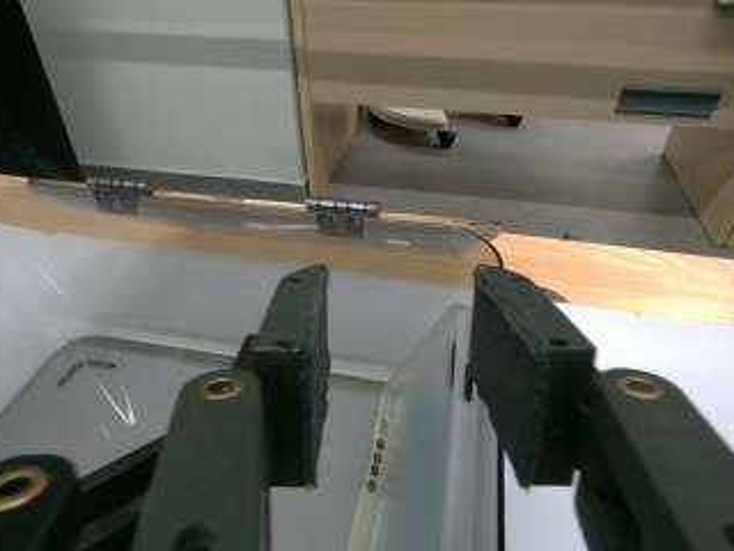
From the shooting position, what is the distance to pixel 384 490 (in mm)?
212

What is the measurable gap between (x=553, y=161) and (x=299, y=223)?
5.710ft

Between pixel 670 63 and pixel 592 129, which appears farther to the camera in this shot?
pixel 592 129

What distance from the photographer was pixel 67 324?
28.3cm

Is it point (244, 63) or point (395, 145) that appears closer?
point (244, 63)

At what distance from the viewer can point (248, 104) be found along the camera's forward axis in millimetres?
1371

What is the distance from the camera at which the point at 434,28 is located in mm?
1181

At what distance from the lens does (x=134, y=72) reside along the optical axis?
1.370m

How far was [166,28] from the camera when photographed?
4.171ft

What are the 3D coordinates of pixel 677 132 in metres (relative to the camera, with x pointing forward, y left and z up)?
(1.671, -1.040, 0.480)

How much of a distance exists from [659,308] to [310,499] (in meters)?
0.257

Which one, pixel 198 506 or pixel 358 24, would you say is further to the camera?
pixel 358 24

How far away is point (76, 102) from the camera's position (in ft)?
4.797

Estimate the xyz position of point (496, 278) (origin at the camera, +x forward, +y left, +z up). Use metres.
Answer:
(0.101, -0.026, -0.001)

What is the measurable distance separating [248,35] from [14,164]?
2.269 feet

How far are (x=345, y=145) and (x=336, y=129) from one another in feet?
0.599

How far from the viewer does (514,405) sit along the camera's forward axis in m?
0.084
